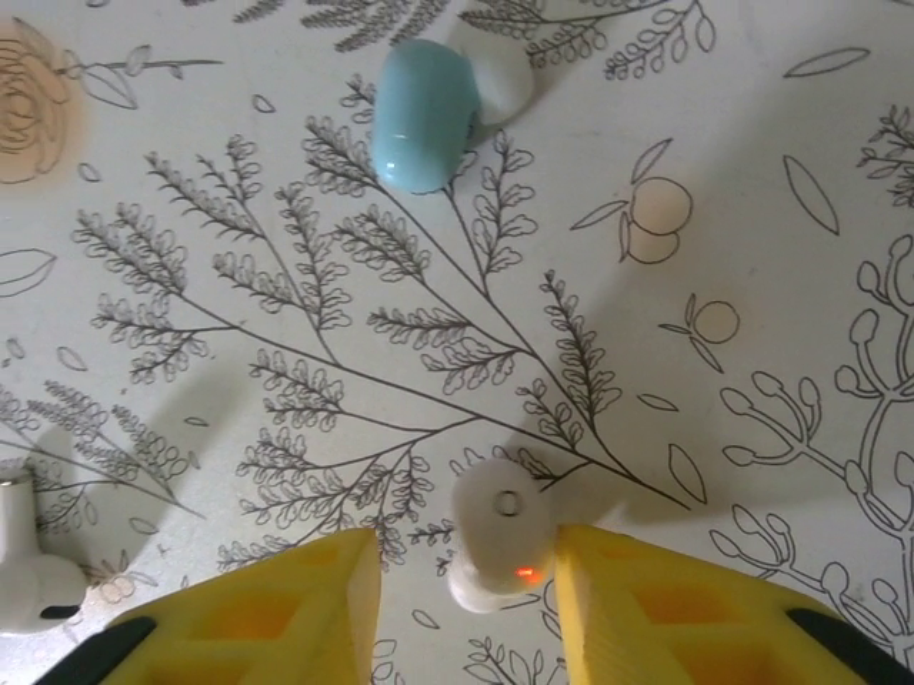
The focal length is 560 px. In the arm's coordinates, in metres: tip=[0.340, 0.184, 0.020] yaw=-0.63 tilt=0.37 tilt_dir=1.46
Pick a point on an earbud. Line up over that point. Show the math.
Earbud: at (503, 520)
Spot straight below the gripper: (468, 554)
Error right in the image ≈ 0.007 m
Error up in the image ≈ 0.008 m
Image right, in the arm's axes = (cos(yaw), sin(yaw)) = (cos(-0.63), sin(-0.63)) = (0.808, -0.589)
Image up, in the arm's axes = (-sin(yaw), cos(yaw)) = (0.589, 0.808)
Move = error right × image right + error up × image up = 0.007 × (0.808, -0.589) + 0.008 × (0.589, 0.808) = (0.010, 0.002) m
New position = tip + move = (0.340, 0.184) + (0.010, 0.002) = (0.350, 0.186) m
Length of the move = √(0.010² + 0.002²) = 0.010 m
Lined up before the move (within 0.02 m)? 0.010 < 0.02, so yes
